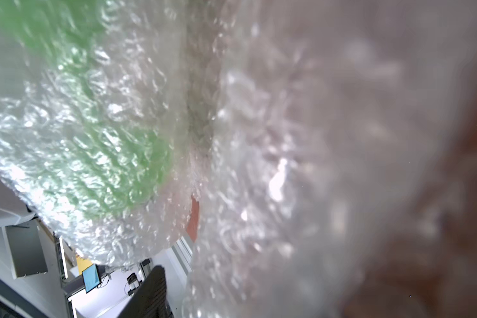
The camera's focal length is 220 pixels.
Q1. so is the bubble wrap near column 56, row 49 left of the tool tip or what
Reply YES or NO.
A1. YES.

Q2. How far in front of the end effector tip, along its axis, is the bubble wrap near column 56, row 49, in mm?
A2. The fingertips would draw even with the bubble wrap near column 56, row 49 after a forward move of 9 mm.

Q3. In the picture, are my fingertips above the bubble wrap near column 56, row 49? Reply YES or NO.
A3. NO.

